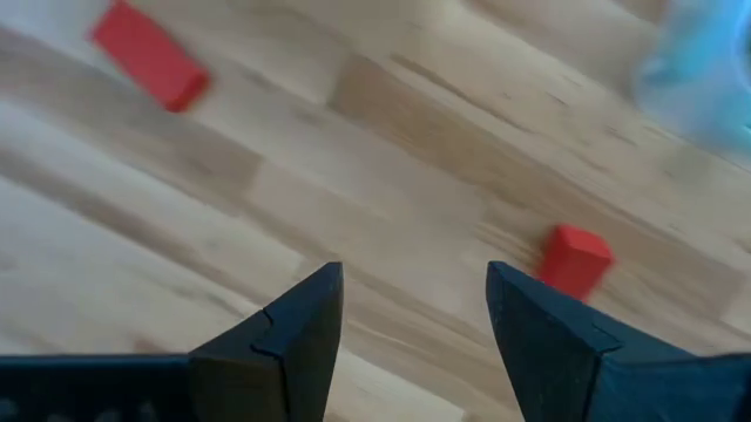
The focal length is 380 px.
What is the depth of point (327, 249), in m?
0.247
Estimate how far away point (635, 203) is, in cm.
24.1
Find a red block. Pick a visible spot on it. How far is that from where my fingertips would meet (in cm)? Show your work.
Where the fingertips would meet: at (420, 277), depth ≈ 10.9 cm
Red block: at (149, 56), depth ≈ 22.0 cm
Forward = object depth - fingertip depth = 22.0 - 10.9 = 11.1 cm
Right of the fingertips ≈ -14.7 cm
Down from the fingertips ≈ -10.9 cm
Straight-line distance = √(forward² + right² + down²) = √(11.1² + (-14.7)² + (-10.9)²) = 21.4 cm
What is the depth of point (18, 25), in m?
0.233
